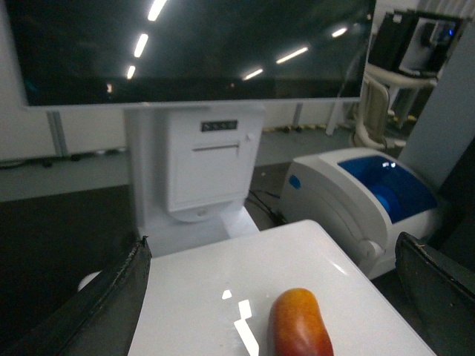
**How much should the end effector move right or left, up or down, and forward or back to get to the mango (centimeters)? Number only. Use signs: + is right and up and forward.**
+4, -20, +10

